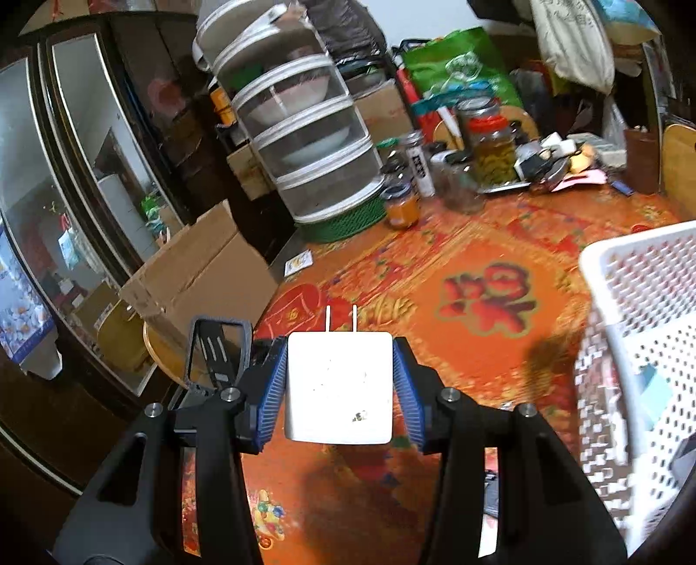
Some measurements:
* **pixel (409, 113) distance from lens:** 826 millimeters
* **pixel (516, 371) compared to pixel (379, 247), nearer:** Pixel (516, 371)
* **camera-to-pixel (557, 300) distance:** 238 millimeters
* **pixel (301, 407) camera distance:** 99 millimeters
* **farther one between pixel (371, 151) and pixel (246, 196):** Pixel (246, 196)
